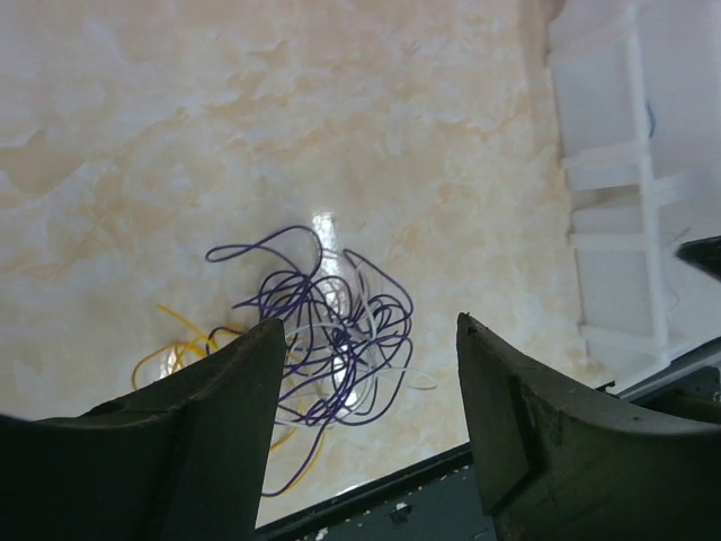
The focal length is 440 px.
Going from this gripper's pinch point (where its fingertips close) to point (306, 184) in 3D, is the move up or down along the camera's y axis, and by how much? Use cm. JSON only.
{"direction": "up", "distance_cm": 7.7}

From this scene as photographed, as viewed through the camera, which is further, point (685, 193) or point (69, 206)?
point (685, 193)

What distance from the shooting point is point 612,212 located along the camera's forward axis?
36.6 centimetres

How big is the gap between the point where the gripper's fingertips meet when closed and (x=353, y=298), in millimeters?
164

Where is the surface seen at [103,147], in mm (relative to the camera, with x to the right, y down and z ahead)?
(-144, -68, 239)

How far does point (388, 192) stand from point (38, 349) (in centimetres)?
23.2

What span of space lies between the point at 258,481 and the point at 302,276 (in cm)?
18.8

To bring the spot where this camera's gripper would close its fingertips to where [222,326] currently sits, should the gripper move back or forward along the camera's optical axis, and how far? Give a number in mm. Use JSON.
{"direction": "forward", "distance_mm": 124}

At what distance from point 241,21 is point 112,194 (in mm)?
130

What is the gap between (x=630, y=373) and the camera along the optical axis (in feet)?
1.262

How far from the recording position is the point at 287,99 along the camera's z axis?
0.928 ft

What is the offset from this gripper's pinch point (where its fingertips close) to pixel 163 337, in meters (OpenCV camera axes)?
(-0.121, 0.020, 0.110)

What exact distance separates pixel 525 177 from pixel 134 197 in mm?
302

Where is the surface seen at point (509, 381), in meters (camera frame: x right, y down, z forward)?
(0.030, 0.023, 0.091)

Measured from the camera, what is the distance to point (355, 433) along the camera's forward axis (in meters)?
0.320

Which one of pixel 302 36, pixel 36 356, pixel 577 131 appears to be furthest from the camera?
pixel 577 131

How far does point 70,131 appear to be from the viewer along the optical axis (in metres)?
0.231

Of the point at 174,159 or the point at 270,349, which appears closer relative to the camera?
the point at 270,349

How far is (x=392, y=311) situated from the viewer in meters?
0.328

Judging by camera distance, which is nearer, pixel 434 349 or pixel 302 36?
pixel 302 36

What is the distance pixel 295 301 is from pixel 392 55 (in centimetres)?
18.8

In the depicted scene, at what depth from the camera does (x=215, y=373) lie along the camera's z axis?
9.5cm

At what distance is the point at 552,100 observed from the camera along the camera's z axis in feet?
1.273

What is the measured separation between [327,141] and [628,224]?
25.0cm

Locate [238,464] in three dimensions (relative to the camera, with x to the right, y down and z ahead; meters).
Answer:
(-0.029, 0.044, 0.098)

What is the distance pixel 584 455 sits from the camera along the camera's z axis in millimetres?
59

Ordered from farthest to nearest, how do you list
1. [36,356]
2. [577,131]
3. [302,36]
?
1. [577,131]
2. [302,36]
3. [36,356]
